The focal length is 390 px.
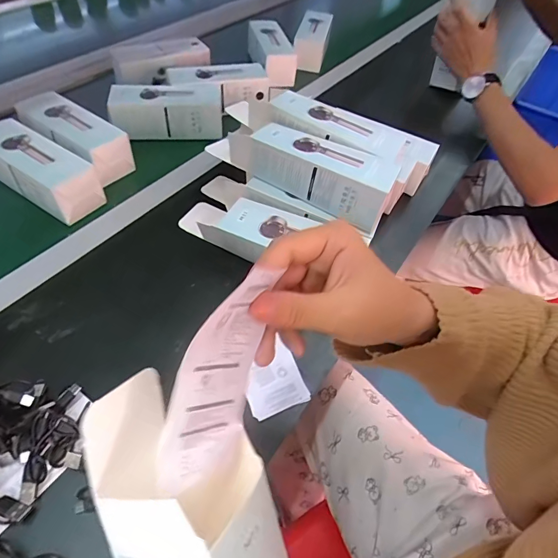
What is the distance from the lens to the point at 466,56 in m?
0.814

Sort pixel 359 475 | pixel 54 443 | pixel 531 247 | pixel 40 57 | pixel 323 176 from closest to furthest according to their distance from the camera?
pixel 54 443, pixel 323 176, pixel 359 475, pixel 531 247, pixel 40 57

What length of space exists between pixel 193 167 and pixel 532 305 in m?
0.437

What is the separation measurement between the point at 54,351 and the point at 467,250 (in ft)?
2.581

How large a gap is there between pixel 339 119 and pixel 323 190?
0.336ft

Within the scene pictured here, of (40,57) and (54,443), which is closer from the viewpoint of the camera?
(54,443)

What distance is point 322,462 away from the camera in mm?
526

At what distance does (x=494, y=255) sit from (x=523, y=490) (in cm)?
59.1

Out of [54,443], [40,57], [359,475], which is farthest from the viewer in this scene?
[40,57]

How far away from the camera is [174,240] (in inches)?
18.82

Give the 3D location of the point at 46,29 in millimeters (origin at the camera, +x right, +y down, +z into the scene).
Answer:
(-662, -710, 1118)

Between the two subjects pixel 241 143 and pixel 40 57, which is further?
pixel 40 57

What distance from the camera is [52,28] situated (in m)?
1.133

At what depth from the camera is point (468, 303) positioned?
299 millimetres

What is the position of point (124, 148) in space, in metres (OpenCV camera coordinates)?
(-0.207, -0.174, 0.523)

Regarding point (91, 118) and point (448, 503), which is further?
point (91, 118)

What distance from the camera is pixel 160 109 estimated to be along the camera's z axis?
22.77 inches

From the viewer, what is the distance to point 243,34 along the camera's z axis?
0.818 m

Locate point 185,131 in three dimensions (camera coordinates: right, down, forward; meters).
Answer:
(-0.144, -0.229, 0.608)

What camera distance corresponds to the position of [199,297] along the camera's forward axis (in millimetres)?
443

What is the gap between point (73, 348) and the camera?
1.277 ft

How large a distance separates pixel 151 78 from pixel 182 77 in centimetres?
8.9

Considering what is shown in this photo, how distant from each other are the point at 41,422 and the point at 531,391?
0.407 meters
